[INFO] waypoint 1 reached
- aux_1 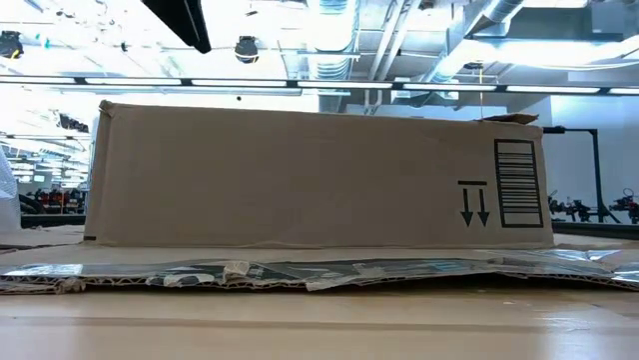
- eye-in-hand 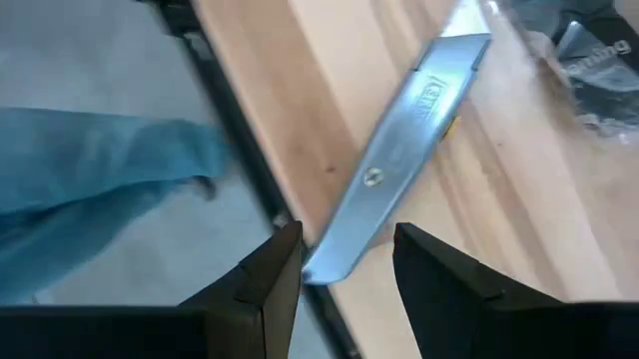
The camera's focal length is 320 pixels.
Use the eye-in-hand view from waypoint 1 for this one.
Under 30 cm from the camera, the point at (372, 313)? Yes.
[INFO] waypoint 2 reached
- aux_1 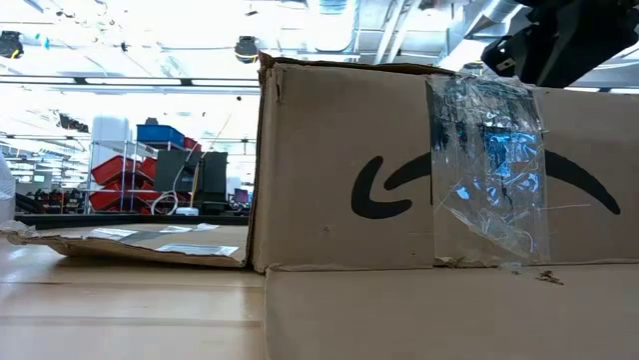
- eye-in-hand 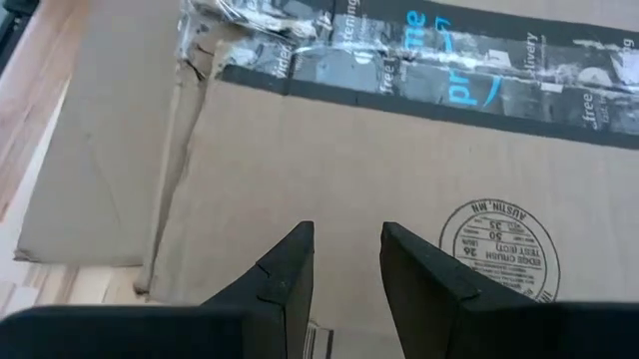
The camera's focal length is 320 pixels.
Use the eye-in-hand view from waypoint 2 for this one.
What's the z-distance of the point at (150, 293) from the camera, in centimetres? Around 22.5 cm.
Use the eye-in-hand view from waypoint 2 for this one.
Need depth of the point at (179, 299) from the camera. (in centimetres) Around 22.3 cm.
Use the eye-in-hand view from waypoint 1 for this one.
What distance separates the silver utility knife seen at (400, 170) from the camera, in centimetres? Around 17.0 cm.
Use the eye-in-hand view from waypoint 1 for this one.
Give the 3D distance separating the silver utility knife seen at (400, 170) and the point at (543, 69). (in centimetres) Around 7.8 cm.
